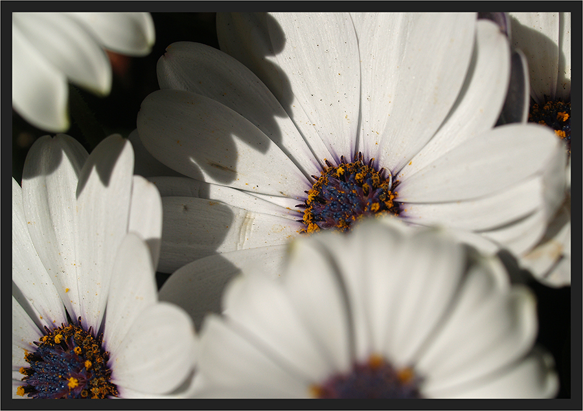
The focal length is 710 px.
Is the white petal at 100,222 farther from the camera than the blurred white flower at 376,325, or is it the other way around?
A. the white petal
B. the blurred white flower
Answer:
A
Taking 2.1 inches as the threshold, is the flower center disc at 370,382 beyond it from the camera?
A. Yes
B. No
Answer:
A
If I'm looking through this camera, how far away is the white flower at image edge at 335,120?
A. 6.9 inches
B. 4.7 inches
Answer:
B
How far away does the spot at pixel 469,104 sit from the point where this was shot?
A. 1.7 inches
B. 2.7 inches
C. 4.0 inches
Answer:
C
